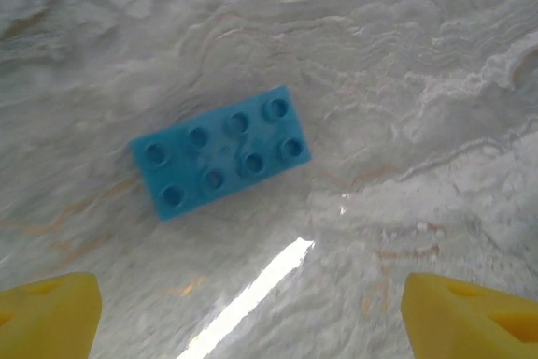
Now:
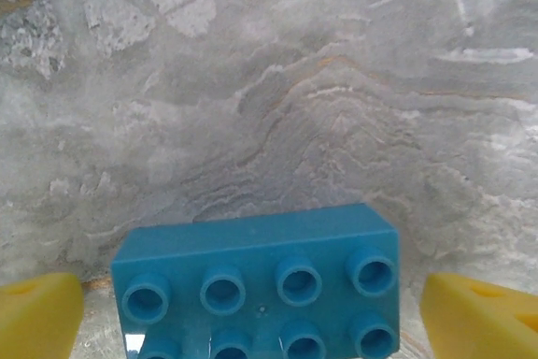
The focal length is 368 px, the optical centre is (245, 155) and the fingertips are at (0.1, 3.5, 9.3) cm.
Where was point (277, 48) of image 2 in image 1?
[192, 14]
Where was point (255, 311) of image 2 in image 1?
[221, 152]
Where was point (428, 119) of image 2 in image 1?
[289, 36]
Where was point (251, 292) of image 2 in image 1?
[215, 138]
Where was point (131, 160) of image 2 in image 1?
[123, 99]
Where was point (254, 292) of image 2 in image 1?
[217, 138]
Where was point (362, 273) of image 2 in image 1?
[272, 107]
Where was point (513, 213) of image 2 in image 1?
[357, 80]
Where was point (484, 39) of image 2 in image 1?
out of view
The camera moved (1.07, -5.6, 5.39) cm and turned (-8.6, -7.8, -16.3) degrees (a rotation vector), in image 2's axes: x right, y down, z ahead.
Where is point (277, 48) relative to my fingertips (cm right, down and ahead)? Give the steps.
Same point in image 1: (192, 14)
Lens distortion: small
Corrected for the turn = (192, 14) rotated by (8.6, 7.8, 16.3) degrees = (293, -55)
Parallax in y = -55 - 48 = -103 px
Pixels from centre = -55 - 155 = -210 px
Depth = (focal length * move down - pixels from centre * move ahead) / parallax = (368 * (-5.6) - (-210) * 5.39) / (-103) = (-2060.8 - (-1131.9)) / (-103) = -928.9 / (-103) = 9.0 cm
Right of the camera = (x - centre x) * depth / focal length = (277 - 245) * 9.0 / 368 = 0.8 cm
Down from the camera = (y - centre y) * depth / focal length = (48 - 155) * 9.0 / 368 = -2.6 cm
From the fingertips = (right, down, depth) - fingertips = (0.8, -2.6, 9.0) - (0.1, 3.5, 9.3) = (0.7, -6.1, -0.3) cm
Would the fingertips close on that exact spot? no
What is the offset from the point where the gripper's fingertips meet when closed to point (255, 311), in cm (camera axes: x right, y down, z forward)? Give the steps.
Same point in image 1: (221, 152)
Lens distortion: small
Corrected for the turn = (221, 152) rotated by (8.6, 7.8, 16.3) degrees = (280, 97)
Parallax in y = 97 - 311 = -214 px
Pixels from centre = 97 - 155 = -58 px
Depth = (focal length * move down - pixels from centre * move ahead) / parallax = (368 * (-5.6) - (-58) * 5.39) / (-214) = (-2060.8 - (-312.62)) / (-214) = -1748.18 / (-214) = 8.2 cm
Right of the camera = (x - centre x) * depth / focal length = (255 - 245) * 8.2 / 368 = 0.2 cm
Down from the camera = (y - centre y) * depth / focal length = (311 - 155) * 8.2 / 368 = 3.5 cm
From the fingertips = (right, down, depth) - fingertips = (0.2, 3.5, 8.2) - (0.1, 3.5, 9.3) = (0.1, 0.0, -1.1) cm
Would the fingertips close on that exact spot? yes
